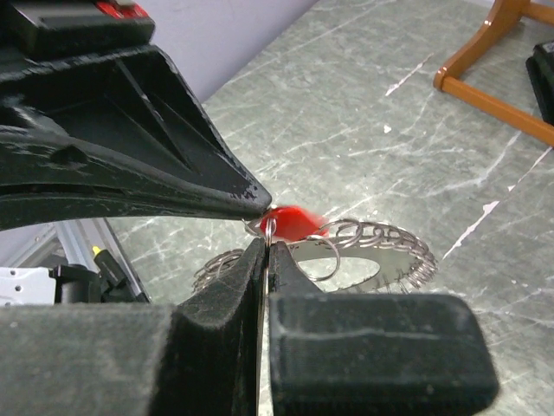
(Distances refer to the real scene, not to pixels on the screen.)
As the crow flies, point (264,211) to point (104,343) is 12.0 cm.
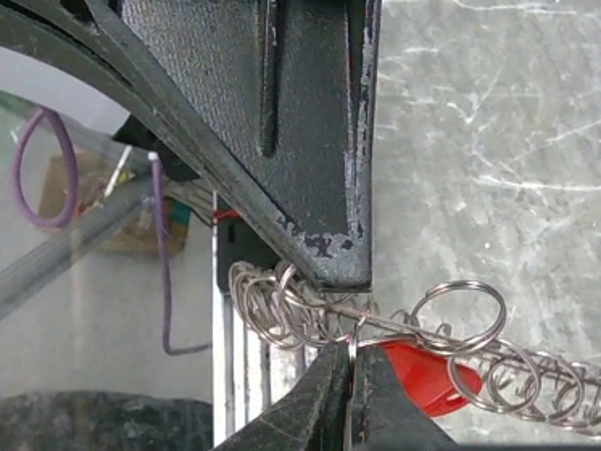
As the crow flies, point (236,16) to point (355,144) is 3.9 cm.
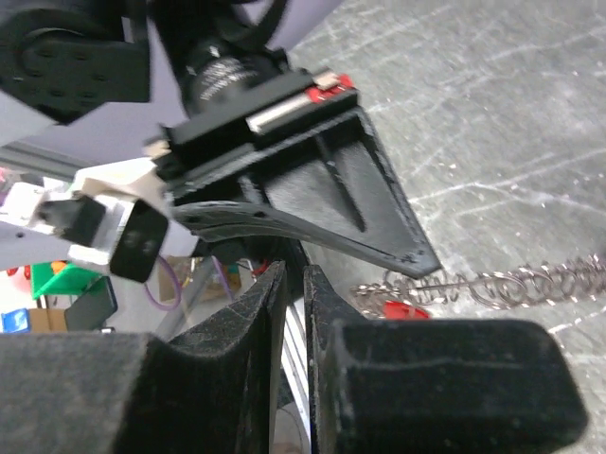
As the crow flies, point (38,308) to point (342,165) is 263.9 cm.
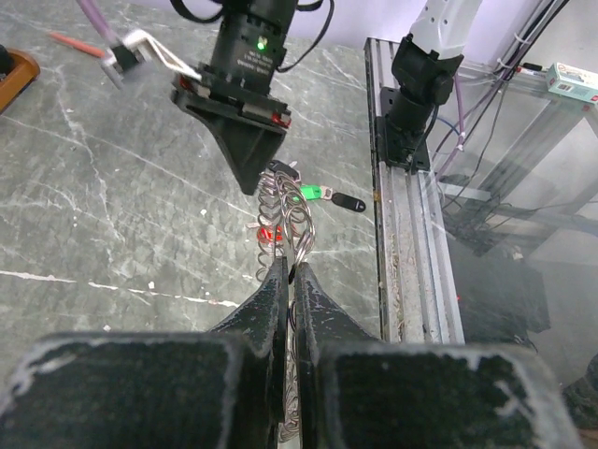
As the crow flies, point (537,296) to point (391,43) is 60.1 cm.
